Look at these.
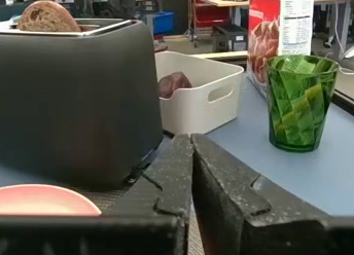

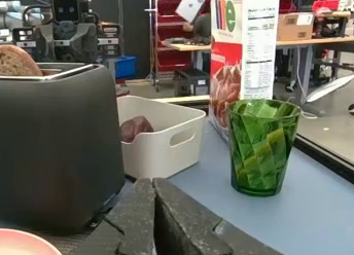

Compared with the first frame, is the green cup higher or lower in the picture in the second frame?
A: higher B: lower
B
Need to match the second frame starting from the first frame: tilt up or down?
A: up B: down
A
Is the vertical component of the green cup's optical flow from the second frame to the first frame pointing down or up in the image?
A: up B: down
A
